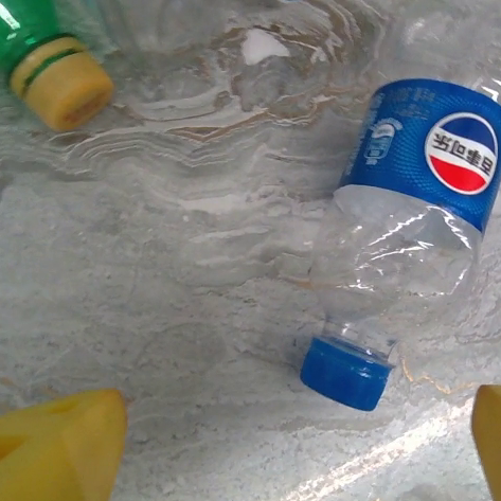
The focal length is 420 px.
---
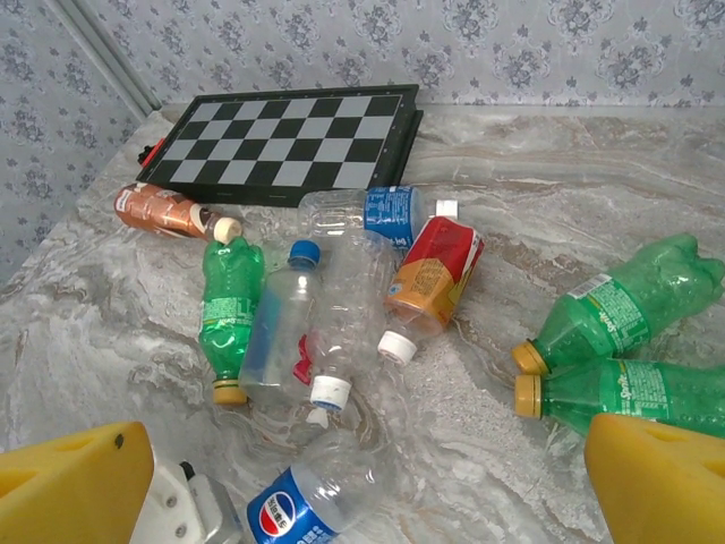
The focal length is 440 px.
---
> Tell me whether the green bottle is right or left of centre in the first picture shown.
left
